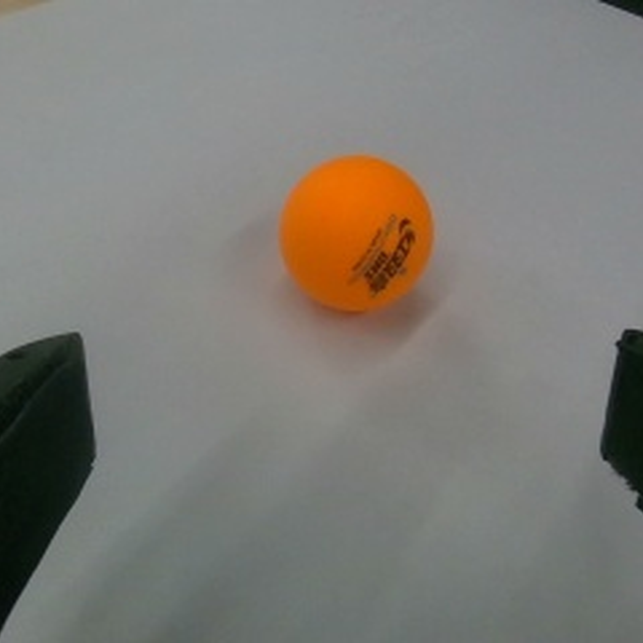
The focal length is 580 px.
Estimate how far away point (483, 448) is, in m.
0.140
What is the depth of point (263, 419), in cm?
14.2
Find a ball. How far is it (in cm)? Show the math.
Pixel: (357, 234)
Edge pixels: (356, 156), (356, 312)
Apparent size = 312 - 156 = 156 px
Actual size ≈ 3.8 cm
Distance = focal length * actual size / apparent size = 580 * 3.8 / 156 = 14.1 cm
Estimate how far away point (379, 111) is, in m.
0.227
